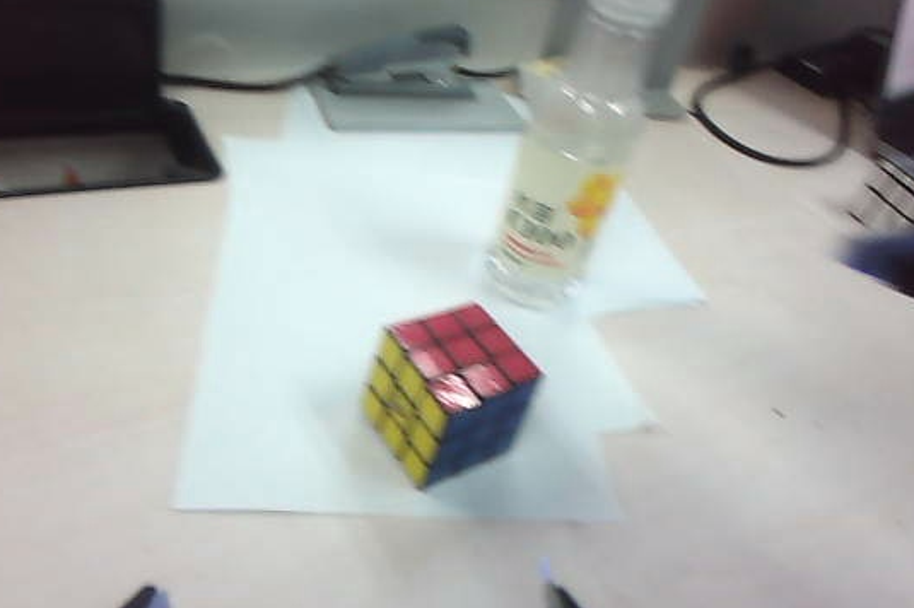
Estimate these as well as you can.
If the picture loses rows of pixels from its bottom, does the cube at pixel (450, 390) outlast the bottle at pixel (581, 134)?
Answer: No.
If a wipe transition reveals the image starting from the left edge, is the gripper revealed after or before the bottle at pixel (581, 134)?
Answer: Before.
